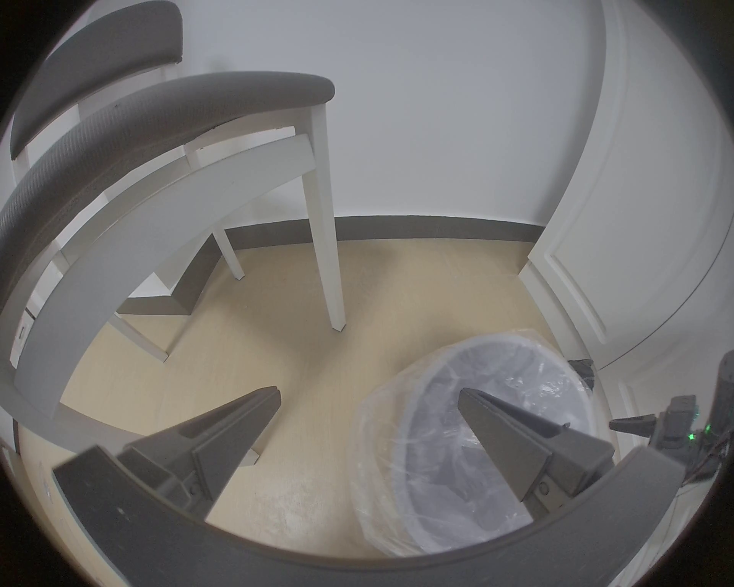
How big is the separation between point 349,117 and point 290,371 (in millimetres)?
619

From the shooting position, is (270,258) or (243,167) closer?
(243,167)

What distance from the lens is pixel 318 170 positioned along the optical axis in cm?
19.3

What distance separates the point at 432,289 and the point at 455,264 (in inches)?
6.12

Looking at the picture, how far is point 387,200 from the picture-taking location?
585 millimetres

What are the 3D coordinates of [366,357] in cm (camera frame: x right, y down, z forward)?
(-0.2, 13.9, 42.0)

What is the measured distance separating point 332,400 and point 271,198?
0.579m

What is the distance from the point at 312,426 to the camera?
324mm

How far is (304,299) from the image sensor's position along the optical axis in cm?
51.5

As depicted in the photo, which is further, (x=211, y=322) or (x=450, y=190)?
(x=450, y=190)

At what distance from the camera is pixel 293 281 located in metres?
0.555

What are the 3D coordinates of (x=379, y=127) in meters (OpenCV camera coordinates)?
(0.030, -0.428, 0.414)

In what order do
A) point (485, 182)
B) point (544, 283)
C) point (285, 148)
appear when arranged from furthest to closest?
point (485, 182)
point (544, 283)
point (285, 148)

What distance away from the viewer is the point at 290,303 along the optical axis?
1.659ft

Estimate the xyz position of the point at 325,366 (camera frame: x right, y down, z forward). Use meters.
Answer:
(-0.089, 0.155, 0.403)

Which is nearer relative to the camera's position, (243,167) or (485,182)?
(243,167)

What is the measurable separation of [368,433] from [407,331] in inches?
9.60

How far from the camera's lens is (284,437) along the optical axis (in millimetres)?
306

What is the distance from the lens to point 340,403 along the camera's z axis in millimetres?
356

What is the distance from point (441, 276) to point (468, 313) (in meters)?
0.143

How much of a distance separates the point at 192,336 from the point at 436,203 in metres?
0.837

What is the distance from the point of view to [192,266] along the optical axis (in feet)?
1.559

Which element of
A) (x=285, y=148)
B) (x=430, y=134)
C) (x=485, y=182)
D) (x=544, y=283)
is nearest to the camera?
(x=285, y=148)
